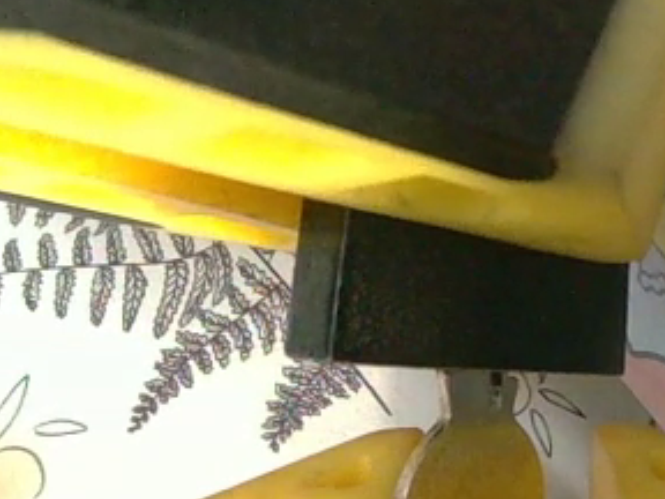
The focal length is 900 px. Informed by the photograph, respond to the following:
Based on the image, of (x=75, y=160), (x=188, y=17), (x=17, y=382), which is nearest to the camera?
(x=188, y=17)

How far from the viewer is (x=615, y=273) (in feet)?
0.250

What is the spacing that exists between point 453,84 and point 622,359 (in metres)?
0.048

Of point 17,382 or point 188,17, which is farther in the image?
point 17,382

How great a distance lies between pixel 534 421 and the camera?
127 mm

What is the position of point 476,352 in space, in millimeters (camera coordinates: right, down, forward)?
(11, 8, 70)

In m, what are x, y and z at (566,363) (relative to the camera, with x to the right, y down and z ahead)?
(0.019, 0.010, 0.075)

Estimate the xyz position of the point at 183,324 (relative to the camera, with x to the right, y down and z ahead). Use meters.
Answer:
(-0.021, 0.011, 0.142)

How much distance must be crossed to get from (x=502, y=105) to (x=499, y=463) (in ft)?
0.174

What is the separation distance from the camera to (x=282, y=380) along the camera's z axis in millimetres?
135

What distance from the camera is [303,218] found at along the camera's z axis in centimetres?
7.0

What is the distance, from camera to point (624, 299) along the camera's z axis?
0.253ft

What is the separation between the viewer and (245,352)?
0.138m

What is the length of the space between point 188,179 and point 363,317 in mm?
16

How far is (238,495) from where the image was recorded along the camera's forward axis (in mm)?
82

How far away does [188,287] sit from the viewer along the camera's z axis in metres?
0.146

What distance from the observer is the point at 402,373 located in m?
0.134

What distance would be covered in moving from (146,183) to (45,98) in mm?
24

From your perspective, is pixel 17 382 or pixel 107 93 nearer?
pixel 107 93

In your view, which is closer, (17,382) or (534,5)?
(534,5)

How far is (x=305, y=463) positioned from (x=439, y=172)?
0.158 feet

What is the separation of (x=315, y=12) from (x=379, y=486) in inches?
2.13

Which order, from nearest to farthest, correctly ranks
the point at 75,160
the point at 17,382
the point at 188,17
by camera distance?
the point at 188,17, the point at 75,160, the point at 17,382
